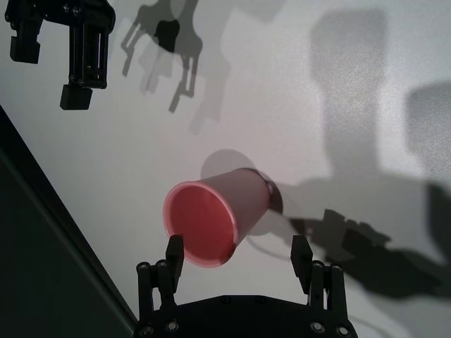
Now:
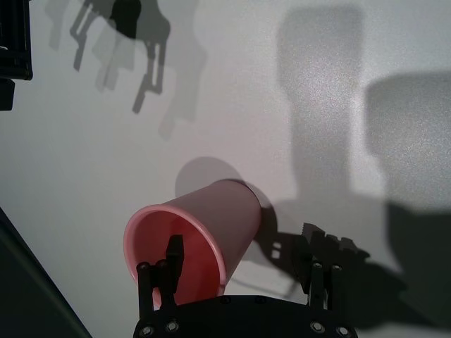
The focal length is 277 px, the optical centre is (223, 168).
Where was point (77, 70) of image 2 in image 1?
[125, 76]
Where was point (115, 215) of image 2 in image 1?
[150, 197]
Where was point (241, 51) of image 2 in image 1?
[258, 65]
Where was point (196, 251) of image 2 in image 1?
[216, 224]
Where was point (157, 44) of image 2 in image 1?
[191, 58]
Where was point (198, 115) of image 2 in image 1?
[222, 116]
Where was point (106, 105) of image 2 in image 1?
[147, 106]
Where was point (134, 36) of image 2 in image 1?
[173, 51]
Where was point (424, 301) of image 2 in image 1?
[400, 272]
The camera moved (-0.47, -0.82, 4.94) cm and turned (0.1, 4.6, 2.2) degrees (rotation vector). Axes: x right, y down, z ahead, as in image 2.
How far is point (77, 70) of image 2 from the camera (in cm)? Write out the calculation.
Same point in image 1: (125, 76)
Lens distortion: small
Corrected for the turn = (125, 76) rotated by (-0.1, -4.6, -2.2) degrees = (96, 78)
Disparity in x = 96 - 77 = 19 px
Pixels from centre = 96 - 223 = -127 px
Depth = (focal length * move right - pixels from centre * move ahead) / disparity = (277 * (-0.47) - (-127) * 4.94) / 19 = (-130.19 - (-627.38)) / 19 = 497.19 / 19 = 26.2 cm
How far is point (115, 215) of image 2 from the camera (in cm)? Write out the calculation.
Same point in image 1: (150, 197)
Lens distortion: small
Corrected for the turn = (150, 197) rotated by (-0.1, -4.6, -2.2) degrees = (127, 201)
Disparity in y = 201 - 215 = -14 px
Pixels from centre = 201 - 168 = 33 px
Depth = (focal length * move down - pixels from centre * move ahead) / disparity = (277 * (-0.82) - 33 * 4.94) / (-14) = (-227.14 - 163.02) / (-14) = -390.16 / (-14) = 27.9 cm
